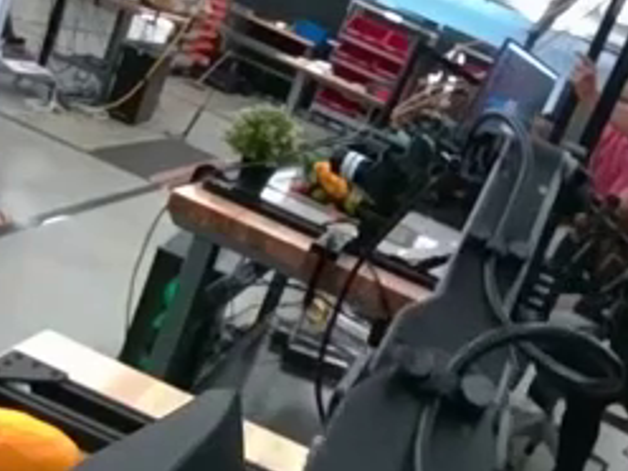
- Guess how far the surface at (26, 203) is from the lens.
- 4.00 meters
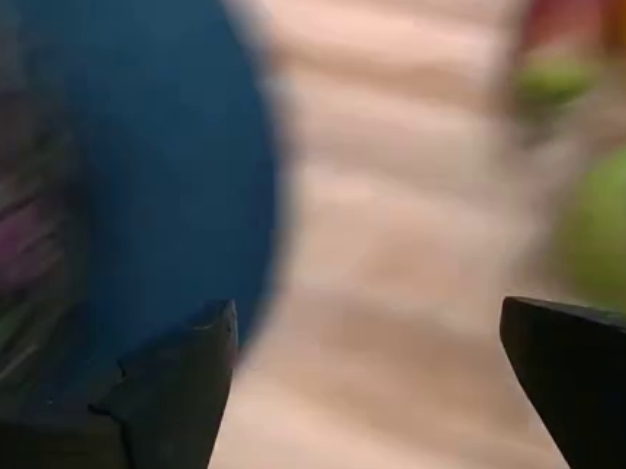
- Guess how far the surface at (391, 427) is from the lens.
- 0.22 meters
